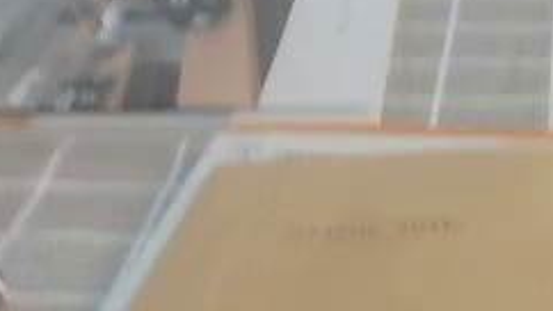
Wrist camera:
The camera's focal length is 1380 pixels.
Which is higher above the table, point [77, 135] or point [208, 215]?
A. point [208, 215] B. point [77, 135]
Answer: A
